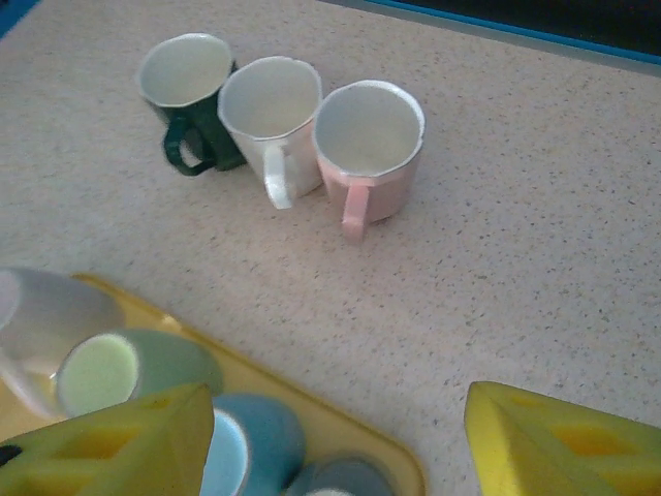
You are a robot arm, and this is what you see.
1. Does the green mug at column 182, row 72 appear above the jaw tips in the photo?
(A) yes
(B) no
A
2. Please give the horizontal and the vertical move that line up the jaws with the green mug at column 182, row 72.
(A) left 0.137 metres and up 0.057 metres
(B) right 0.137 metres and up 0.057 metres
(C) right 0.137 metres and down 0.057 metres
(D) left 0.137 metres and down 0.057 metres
A
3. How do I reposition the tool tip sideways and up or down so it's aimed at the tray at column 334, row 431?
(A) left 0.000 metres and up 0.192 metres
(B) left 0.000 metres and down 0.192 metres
B
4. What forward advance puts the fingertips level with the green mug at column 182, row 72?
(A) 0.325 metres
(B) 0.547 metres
A
